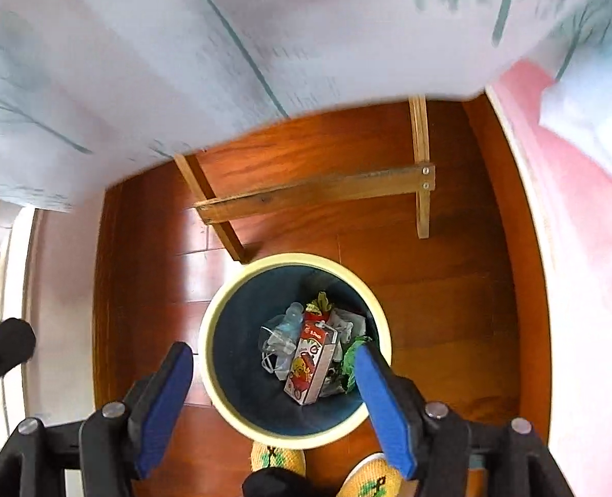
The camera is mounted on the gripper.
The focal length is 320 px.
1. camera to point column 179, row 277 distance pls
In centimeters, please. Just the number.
70.5
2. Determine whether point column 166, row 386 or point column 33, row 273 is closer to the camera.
point column 166, row 386
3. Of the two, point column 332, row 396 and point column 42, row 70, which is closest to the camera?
point column 42, row 70
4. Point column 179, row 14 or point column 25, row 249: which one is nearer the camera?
point column 179, row 14
